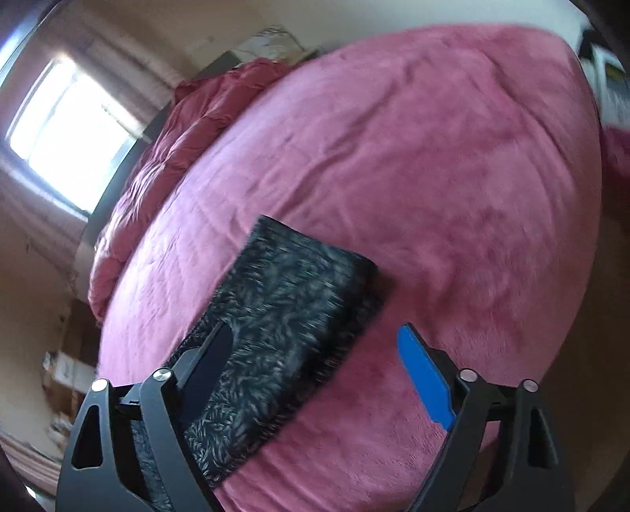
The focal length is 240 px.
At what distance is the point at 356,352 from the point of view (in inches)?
5.57

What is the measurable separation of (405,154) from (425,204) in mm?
68

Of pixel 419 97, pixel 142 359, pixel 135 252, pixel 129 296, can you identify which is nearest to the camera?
pixel 419 97

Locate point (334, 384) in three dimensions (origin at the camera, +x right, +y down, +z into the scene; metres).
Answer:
(0.012, 0.074, 0.137)

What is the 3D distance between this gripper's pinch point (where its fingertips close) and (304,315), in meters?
0.030

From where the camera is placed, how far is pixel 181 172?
952 millimetres

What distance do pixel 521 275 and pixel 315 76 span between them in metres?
0.722

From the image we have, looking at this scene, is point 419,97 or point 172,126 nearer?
point 419,97

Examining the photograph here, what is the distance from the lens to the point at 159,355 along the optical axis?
0.939 feet

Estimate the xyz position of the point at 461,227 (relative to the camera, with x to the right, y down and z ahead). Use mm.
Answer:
(96, -24, 139)

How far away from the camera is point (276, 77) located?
0.961 m

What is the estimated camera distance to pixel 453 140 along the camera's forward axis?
0.175 m

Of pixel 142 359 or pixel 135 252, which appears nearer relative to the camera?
pixel 142 359

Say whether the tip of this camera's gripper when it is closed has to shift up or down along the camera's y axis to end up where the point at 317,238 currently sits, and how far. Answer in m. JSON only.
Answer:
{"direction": "up", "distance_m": 0.060}

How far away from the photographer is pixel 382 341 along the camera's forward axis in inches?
5.34

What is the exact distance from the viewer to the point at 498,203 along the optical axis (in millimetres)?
127

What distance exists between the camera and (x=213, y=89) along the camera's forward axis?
1092 mm

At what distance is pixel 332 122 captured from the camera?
31.7 cm

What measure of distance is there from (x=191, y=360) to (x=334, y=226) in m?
0.162

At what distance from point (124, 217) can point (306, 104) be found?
1.105 m

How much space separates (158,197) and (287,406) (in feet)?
3.765

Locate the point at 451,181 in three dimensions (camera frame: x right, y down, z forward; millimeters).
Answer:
(105, -63, 159)

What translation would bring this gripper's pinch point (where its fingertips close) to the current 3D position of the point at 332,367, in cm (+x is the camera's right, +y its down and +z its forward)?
(1.0, 2.9, 1.5)

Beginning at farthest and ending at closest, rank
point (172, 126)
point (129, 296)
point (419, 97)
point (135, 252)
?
1. point (172, 126)
2. point (135, 252)
3. point (129, 296)
4. point (419, 97)

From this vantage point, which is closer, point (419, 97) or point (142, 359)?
point (419, 97)

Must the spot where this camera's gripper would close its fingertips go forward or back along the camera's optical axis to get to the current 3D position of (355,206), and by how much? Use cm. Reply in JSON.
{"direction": "forward", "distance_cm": 7.9}

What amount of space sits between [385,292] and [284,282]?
76 mm
